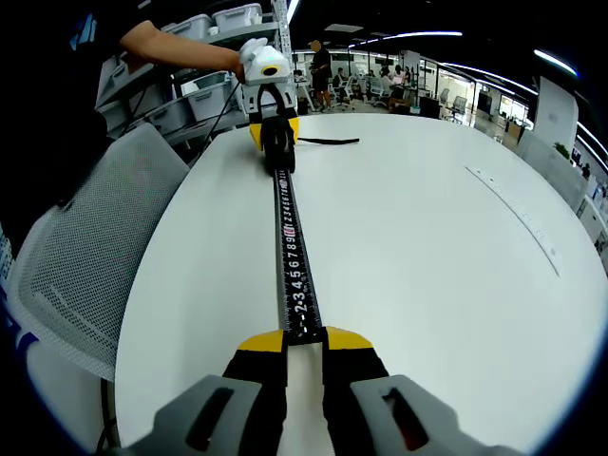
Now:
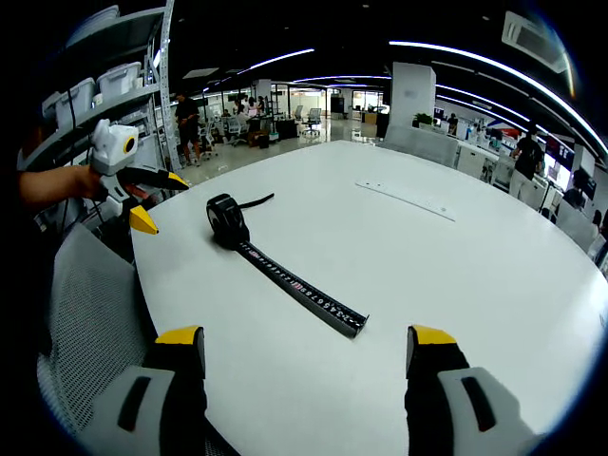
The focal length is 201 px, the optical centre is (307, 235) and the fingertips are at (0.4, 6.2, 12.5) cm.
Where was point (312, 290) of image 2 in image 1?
[299, 245]
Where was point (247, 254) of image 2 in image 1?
[277, 181]
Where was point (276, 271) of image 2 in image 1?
[286, 207]
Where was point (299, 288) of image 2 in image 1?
[289, 235]
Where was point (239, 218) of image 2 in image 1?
[285, 142]
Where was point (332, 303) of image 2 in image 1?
[304, 276]
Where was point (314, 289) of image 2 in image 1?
[303, 246]
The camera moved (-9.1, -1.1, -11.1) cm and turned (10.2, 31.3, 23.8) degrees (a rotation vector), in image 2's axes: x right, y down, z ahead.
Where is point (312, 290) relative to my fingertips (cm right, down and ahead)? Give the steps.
In image 1: (299, 245)
Lens distortion: small
Corrected for the turn = (299, 245) rotated by (-10.2, -31.3, -23.8) degrees = (190, 316)
Disparity in x = 190 - 312 = -122 px
Pixels from centre = 190 - 307 = -117 px
Depth = (focal length * move right - pixels from centre * move ahead) / disparity = (201 * (-9.1) - (-117) * (-11.1)) / (-122) = (-1829.1 - 1298.7) / (-122) = -3127.8 / (-122) = 25.6 cm
Right of the camera ~ 0.6 cm
Down from the camera ~ 7.2 cm
From the fingertips = (right, down, depth) - fingertips = (0.6, 7.2, 25.6) - (0.4, 6.2, 12.5) = (0.2, 1.0, 13.1) cm
Would the fingertips close on that exact spot? no
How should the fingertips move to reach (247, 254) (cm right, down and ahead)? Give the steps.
In image 1: (277, 181)
Lens distortion: small
Corrected for the turn = (277, 181) rotated by (-10.2, -31.3, -23.8) degrees = (127, 256)
Disparity in x = 127 - 247 = -120 px
Pixels from centre = 127 - 307 = -180 px
Depth = (focal length * move right - pixels from centre * move ahead) / disparity = (201 * (-9.1) - (-180) * (-11.1)) / (-120) = (-1829.1 - 1998) / (-120) = -3827.1 / (-120) = 31.9 cm
Right of the camera ~ -9.9 cm
Down from the camera ~ 3.1 cm
From the fingertips = (right, down, depth) - fingertips = (-9.9, 3.1, 31.9) - (0.4, 6.2, 12.5) = (-10.3, -3.1, 19.4) cm
Would the fingertips close on that exact spot? no
